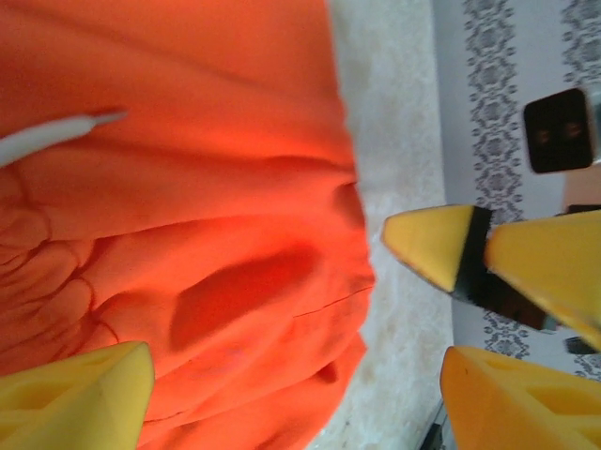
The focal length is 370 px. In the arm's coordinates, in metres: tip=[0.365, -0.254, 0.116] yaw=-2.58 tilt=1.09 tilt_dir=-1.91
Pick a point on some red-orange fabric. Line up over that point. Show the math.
Red-orange fabric: at (257, 272)
Where the gripper would land: (97, 329)
Offset right in the image ≈ 0.063 m
Offset up in the image ≈ 0.023 m
Image right, in the arm's axes = (cos(yaw), sin(yaw)) = (cos(-2.58), sin(-2.58)) = (-0.846, -0.533)
Image up, in the arm's axes = (-sin(yaw), cos(yaw)) = (0.533, -0.846)
Move = offset right · image right + offset up · image up = 0.063 · (-0.846, -0.533) + 0.023 · (0.533, -0.846) = (-0.041, -0.053) m
Goal = tip + move = (0.365, -0.254) + (-0.041, -0.053) = (0.324, -0.307) m
Length of the move = √((-0.041)² + (-0.053)²) = 0.067 m
Already lined up (within 0.02 m)? 0.067 ≥ 0.02, so no
